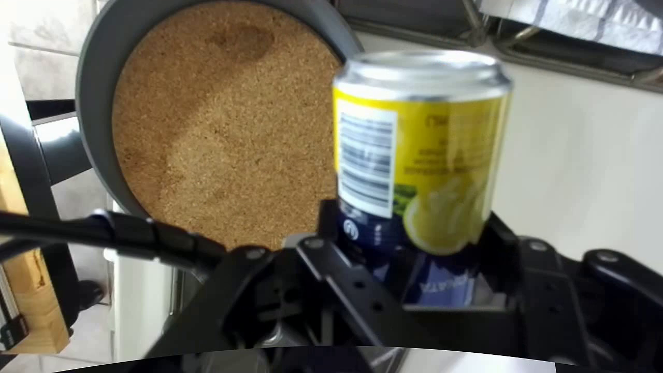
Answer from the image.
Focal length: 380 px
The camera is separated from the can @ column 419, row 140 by 4.2 in.
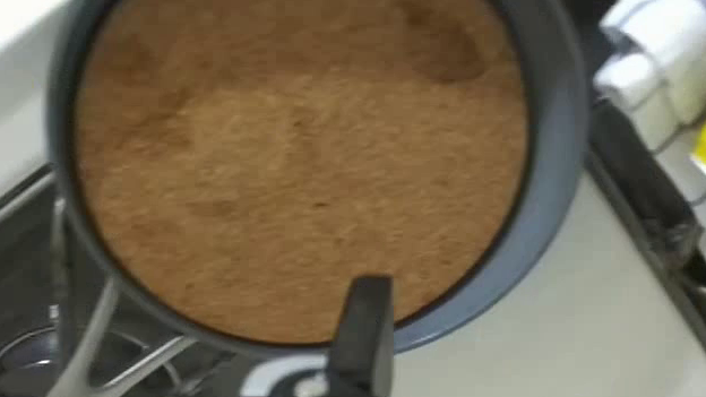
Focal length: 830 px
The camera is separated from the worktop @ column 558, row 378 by 17.8 in.
